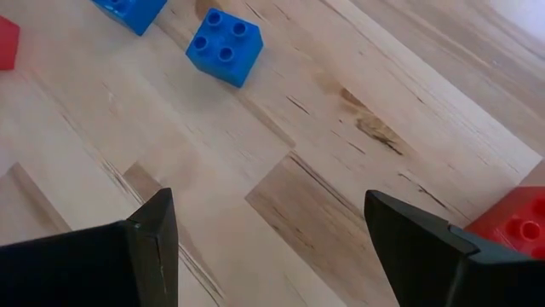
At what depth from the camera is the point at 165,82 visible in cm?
17.5

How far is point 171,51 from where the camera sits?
17.8 centimetres

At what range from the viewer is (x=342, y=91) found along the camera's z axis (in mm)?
166

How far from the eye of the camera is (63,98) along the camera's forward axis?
0.18 m

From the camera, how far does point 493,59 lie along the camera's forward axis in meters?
0.16

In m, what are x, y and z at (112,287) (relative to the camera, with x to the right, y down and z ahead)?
(-0.029, 0.024, 0.048)

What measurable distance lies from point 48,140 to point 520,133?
28.7 cm

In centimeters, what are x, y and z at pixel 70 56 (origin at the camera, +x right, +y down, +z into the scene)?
(-14.0, -6.6, 18.4)

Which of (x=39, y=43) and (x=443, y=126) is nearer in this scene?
(x=443, y=126)

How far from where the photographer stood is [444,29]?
0.17 meters

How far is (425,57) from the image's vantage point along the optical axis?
16.5 cm

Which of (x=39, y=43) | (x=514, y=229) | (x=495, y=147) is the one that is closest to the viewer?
(x=514, y=229)

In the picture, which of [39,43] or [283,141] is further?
[39,43]

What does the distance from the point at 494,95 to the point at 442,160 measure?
0.05 metres

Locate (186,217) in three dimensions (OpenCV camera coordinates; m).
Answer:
(-0.054, 0.037, 0.162)

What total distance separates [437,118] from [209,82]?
139 mm

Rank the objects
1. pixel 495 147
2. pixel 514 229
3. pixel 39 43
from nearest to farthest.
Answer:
1. pixel 514 229
2. pixel 495 147
3. pixel 39 43

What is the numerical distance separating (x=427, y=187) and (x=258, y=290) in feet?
0.36

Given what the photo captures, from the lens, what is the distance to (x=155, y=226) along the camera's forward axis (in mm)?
73

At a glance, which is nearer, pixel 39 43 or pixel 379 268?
pixel 379 268

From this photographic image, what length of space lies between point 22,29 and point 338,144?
9.01 inches

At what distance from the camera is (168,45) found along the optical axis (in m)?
0.18

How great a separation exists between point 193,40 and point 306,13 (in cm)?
7.4
